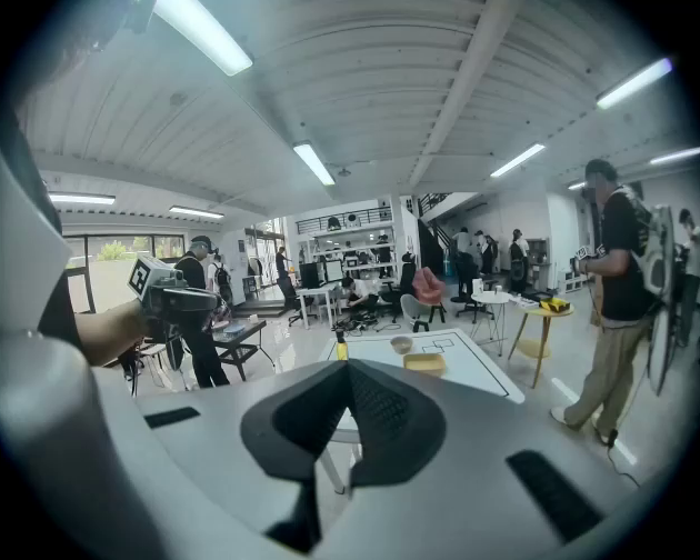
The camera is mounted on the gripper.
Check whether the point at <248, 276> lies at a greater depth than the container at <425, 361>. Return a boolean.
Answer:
True
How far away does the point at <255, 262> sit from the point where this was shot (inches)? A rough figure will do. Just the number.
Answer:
200
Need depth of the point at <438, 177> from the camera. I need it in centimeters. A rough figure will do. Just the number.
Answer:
317
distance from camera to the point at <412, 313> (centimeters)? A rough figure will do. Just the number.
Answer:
179
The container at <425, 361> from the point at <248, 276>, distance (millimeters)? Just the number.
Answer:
5780
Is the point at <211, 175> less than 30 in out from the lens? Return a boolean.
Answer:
False
